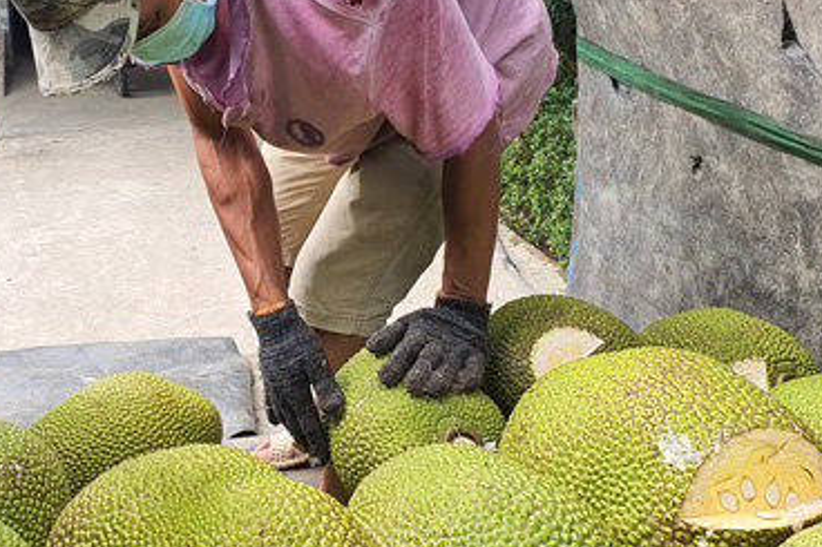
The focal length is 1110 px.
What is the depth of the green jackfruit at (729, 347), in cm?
151.3
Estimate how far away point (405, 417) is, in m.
1.472
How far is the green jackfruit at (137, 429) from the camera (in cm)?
155.0
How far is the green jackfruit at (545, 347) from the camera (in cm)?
159.9
